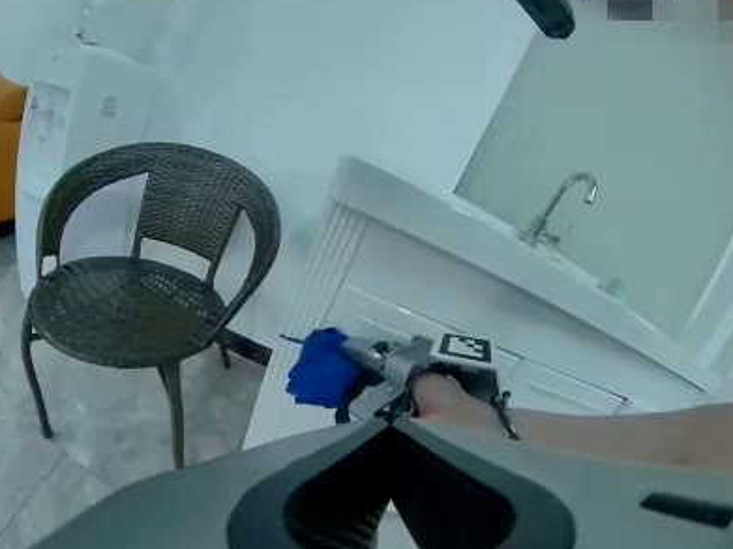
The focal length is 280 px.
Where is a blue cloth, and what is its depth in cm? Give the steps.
Position in the image: (323, 373)
Edge pixels: (299, 359), (350, 381)
Apparent size = sqrt((350 - 299)**2 + (381 - 359)**2) = 56 px
Real size ~ 6.5 cm
Distance from the camera = focal length * real size / apparent size = 280 * 6.5 / 56 = 32.5 cm
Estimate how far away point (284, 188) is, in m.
0.778
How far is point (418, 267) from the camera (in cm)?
34.8
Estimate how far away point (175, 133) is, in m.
0.702
